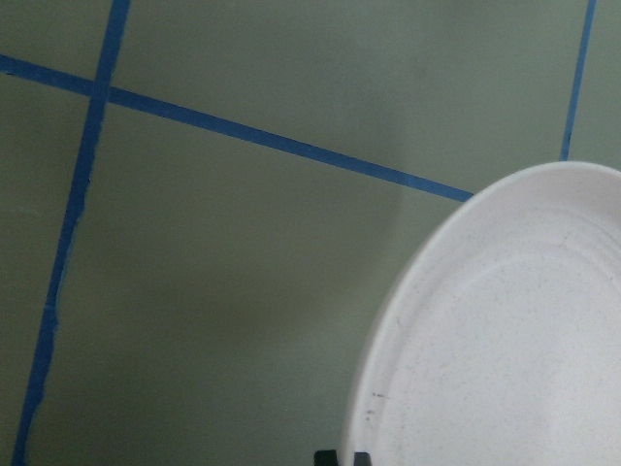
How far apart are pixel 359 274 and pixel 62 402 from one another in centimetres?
22.0

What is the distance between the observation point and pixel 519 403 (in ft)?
0.65

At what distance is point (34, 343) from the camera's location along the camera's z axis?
273 mm

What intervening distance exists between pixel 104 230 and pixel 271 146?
0.407 ft

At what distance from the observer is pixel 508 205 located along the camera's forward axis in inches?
7.36

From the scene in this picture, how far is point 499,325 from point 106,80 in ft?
0.86

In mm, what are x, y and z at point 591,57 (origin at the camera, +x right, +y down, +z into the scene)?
(273, -173, 437)

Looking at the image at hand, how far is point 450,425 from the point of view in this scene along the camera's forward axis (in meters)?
0.18

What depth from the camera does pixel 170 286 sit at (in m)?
0.30

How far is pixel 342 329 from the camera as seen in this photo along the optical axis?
1.160 ft

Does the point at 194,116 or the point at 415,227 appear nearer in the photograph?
the point at 194,116

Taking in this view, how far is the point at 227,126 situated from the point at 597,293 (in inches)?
9.38

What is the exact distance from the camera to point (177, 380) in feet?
1.01

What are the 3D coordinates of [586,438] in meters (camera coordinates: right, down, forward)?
(0.128, 0.094, 0.209)

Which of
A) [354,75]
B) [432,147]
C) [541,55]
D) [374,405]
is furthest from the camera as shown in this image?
[541,55]

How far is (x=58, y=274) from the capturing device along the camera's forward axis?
0.904 feet

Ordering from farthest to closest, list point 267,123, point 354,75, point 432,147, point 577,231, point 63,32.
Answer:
point 432,147
point 354,75
point 267,123
point 63,32
point 577,231

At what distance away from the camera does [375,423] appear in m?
0.17

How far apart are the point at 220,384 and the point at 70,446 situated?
9.9 centimetres

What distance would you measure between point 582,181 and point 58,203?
0.28m

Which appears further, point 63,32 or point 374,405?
point 63,32

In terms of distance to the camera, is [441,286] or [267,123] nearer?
[441,286]

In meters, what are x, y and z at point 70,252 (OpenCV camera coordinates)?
(-0.148, 0.011, 0.277)
